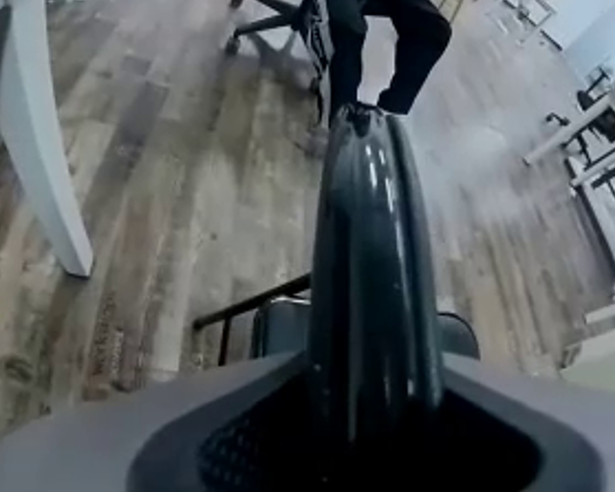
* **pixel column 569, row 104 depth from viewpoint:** 3.52 metres
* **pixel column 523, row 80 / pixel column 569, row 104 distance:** 1.47 metres
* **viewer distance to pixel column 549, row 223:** 1.75 metres
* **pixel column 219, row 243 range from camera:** 0.90 metres
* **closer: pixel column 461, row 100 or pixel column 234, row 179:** pixel column 234, row 179
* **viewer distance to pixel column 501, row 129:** 2.03 metres
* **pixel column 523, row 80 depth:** 2.87 metres
